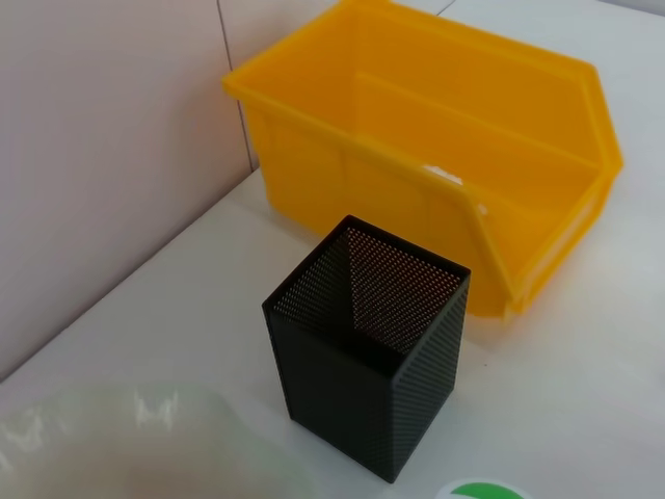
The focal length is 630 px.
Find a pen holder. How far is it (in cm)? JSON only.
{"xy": [369, 337], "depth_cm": 39.5}
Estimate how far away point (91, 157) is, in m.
0.395
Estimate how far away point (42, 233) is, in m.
0.389
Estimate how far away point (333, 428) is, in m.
0.339
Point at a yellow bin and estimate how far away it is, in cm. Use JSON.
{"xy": [447, 136], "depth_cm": 47.3}
